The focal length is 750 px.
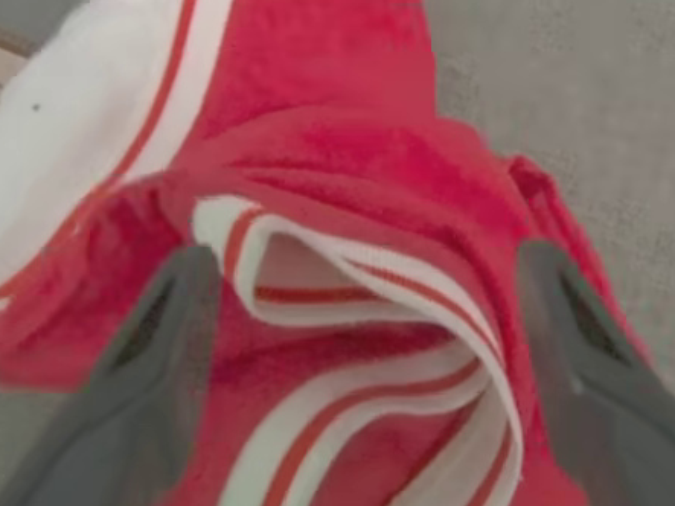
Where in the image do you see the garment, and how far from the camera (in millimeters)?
(322,69), 188 millimeters

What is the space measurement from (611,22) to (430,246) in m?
0.16

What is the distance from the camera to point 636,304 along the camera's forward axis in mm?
217

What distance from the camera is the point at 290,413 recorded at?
145mm

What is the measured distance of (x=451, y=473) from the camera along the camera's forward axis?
0.16 meters

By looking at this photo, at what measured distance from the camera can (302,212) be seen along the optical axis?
134 mm

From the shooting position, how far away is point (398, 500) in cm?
15.9

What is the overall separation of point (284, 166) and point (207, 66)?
0.05m

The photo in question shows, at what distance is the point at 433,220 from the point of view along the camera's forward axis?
14.2 centimetres

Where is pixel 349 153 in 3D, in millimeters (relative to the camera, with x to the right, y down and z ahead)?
(3, -21, 156)

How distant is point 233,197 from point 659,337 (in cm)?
14.0

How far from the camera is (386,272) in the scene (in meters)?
0.13

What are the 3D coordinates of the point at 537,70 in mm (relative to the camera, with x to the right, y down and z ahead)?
(67, -61, 244)

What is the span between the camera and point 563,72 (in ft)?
0.80
